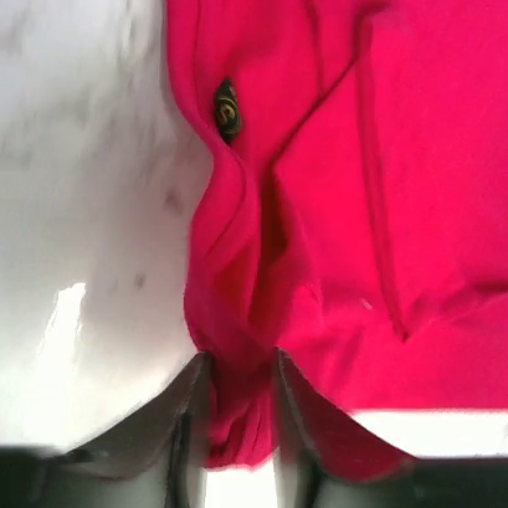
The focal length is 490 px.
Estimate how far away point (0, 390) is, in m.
0.175
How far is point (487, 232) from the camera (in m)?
0.312
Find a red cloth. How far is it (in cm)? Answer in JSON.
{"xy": [415, 217], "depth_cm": 26.9}
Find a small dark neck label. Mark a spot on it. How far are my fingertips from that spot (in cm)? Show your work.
Where the fingertips would meet: at (238, 361), depth ~ 14.9 cm
Small dark neck label: at (227, 112), depth ~ 18.6 cm
Forward = object depth - fingertip depth = 18.6 - 14.9 = 3.7 cm
Right of the fingertips ~ -0.5 cm
Down from the fingertips ~ -9.0 cm
Total distance = sqrt(forward**2 + right**2 + down**2) = sqrt(3.7**2 + (-0.5)**2 + (-9.0)**2) = 9.7 cm
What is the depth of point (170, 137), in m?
0.178
